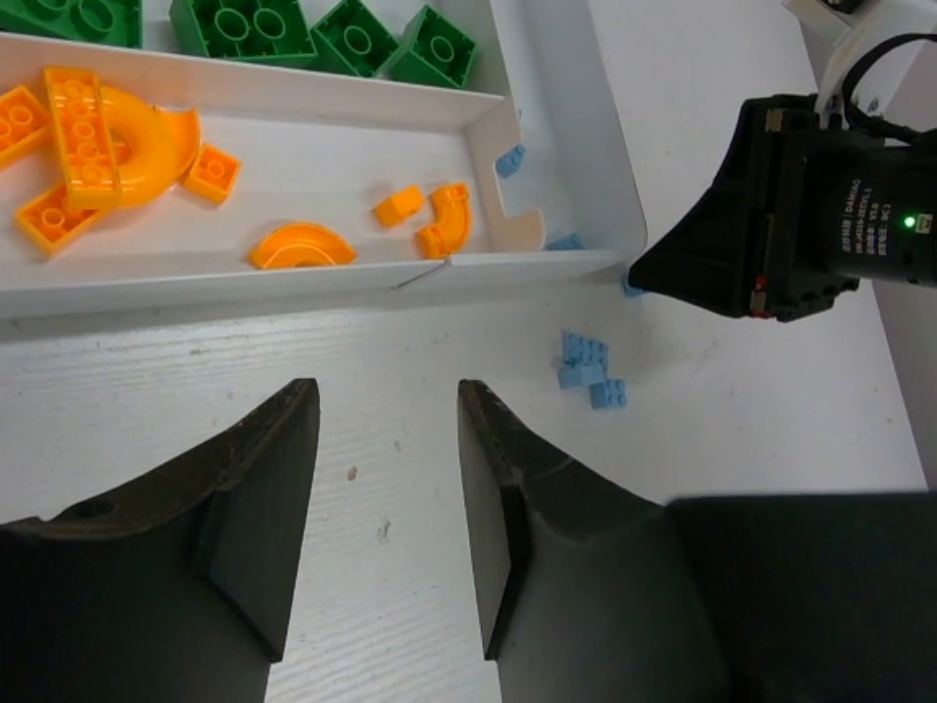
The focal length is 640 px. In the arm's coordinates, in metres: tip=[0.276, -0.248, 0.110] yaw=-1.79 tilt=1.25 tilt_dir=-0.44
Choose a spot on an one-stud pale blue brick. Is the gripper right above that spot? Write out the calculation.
One-stud pale blue brick: pixel (585, 374)
Spot straight below the gripper: (249, 437)
Offset right in the picture: about 0.167 m
Offset up in the picture: about 0.039 m
Picture right, in the arm's axes = (cos(yaw), sin(yaw)) = (cos(-1.79), sin(-1.79)) = (-0.217, -0.976)
Picture up, in the arm's axes = (-sin(yaw), cos(yaw)) = (0.976, -0.217)
Move = offset right * picture right + offset up * picture up = 0.167 * (-0.217, -0.976) + 0.039 * (0.976, -0.217) = (0.002, -0.171) m
Target = tip + move = (0.276, -0.248) + (0.002, -0.171) = (0.278, -0.419) m
Distance to move = sqrt(0.002^2 + (-0.171)^2) = 0.171 m
Lined up (within 0.02 m)? 0.171 >= 0.02, so no
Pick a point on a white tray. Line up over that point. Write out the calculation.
White tray: pixel (325, 143)
Spot straight below the gripper: (249, 437)
Offset right in the picture: about 0.022 m
Offset up in the picture: about 0.127 m
Picture right, in the arm's axes = (cos(yaw), sin(yaw)) = (cos(-1.79), sin(-1.79)) = (-0.217, -0.976)
Picture up, in the arm's axes = (-sin(yaw), cos(yaw)) = (0.976, -0.217)
Move = offset right * picture right + offset up * picture up = 0.022 * (-0.217, -0.976) + 0.127 * (0.976, -0.217) = (0.119, -0.049) m
Target = tip + move = (0.276, -0.248) + (0.119, -0.049) = (0.395, -0.297) m
Distance to move = sqrt(0.119^2 + (-0.049)^2) = 0.129 m
Already lined up (within 0.02 m)? 0.129 >= 0.02, so no
